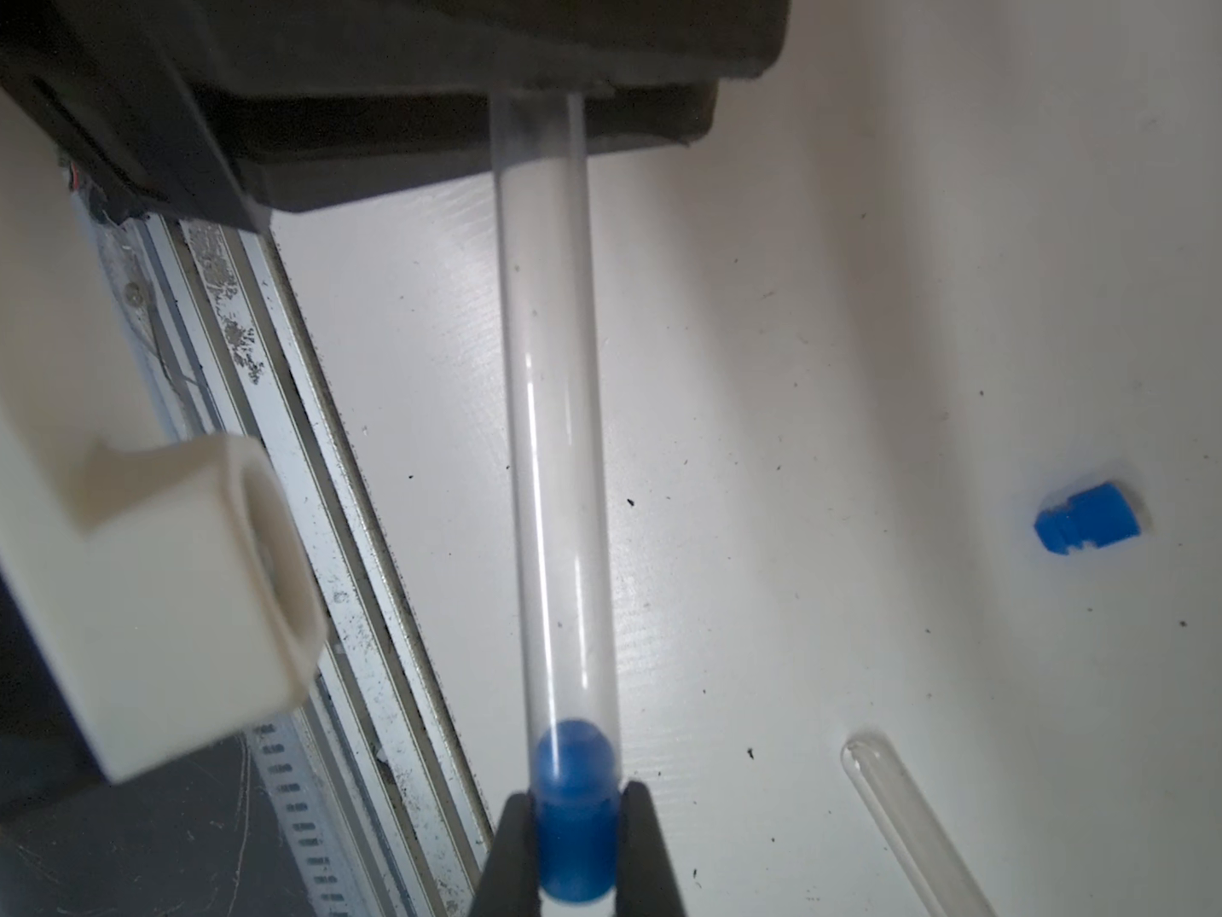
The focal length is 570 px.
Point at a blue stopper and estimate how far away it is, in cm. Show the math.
Location: (578, 788)
Edges: (535, 811), (618, 811)
Size in pixels = 618 − 535 = 83 px
True size ≈ 1.2 cm
Depth = focal length × true size ÷ size in pixels = 570 × 1.2 ÷ 83 = 8.2 cm
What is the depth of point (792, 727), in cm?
21.7
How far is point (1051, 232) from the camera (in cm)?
16.4
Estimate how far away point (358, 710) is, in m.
0.288
